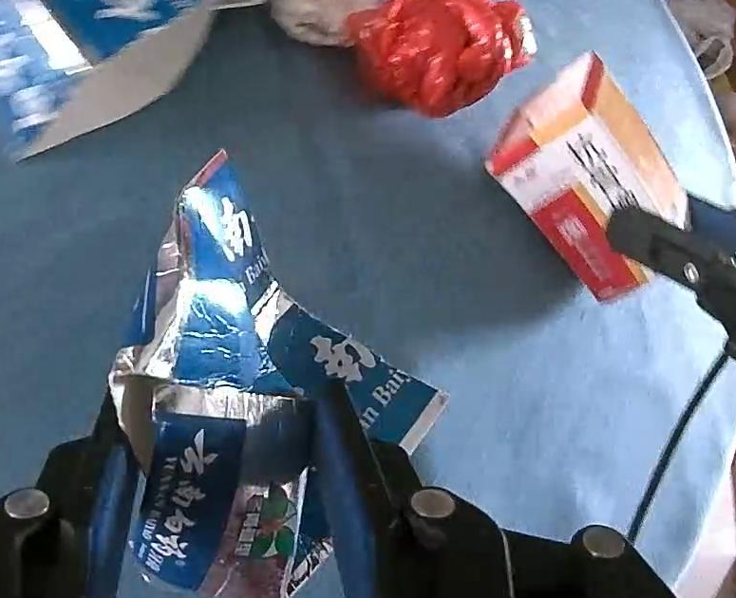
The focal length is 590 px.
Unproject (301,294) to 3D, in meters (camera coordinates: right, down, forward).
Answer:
(-0.020, -0.001, 0.178)

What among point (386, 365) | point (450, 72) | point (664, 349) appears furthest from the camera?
point (664, 349)

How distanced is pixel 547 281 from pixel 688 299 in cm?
12.3

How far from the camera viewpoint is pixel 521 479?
0.657ft

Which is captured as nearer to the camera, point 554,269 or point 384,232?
point 384,232

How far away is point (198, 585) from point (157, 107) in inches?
5.63

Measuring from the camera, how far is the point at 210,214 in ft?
0.383

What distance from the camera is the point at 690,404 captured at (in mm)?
268

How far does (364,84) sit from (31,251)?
140mm

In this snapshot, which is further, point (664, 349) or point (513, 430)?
point (664, 349)

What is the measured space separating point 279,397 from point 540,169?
142mm

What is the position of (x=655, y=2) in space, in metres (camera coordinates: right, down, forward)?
(0.283, -0.255, 0.442)

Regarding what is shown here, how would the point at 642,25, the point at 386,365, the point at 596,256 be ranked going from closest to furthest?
the point at 386,365
the point at 596,256
the point at 642,25

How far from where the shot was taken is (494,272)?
0.221 meters

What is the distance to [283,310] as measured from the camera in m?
0.143

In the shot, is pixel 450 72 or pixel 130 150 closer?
pixel 130 150

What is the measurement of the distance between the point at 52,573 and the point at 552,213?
0.199 meters

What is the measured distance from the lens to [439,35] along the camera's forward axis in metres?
0.190

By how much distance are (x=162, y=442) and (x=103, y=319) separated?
0.064 meters

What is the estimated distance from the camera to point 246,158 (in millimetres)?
183

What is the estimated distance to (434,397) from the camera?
151 millimetres

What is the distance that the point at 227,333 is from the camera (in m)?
0.108

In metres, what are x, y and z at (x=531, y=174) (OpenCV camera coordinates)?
(0.062, -0.044, 0.207)
